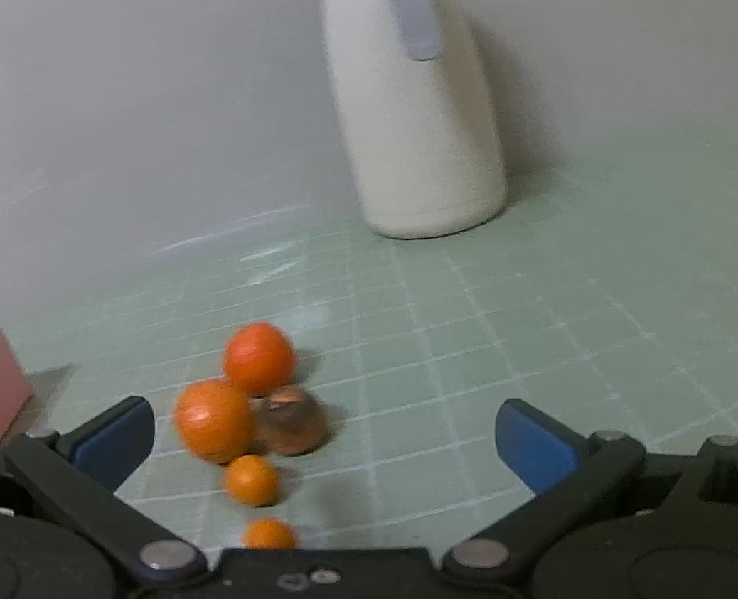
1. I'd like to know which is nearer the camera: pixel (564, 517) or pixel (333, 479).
pixel (564, 517)
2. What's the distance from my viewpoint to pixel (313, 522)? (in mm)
roughly 188 mm
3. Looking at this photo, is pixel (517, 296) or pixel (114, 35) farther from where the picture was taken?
pixel (114, 35)
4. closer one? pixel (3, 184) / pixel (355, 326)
pixel (355, 326)
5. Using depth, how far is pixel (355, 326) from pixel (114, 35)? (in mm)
roughly 400 mm
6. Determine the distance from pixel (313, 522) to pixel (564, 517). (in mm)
roughly 142 mm
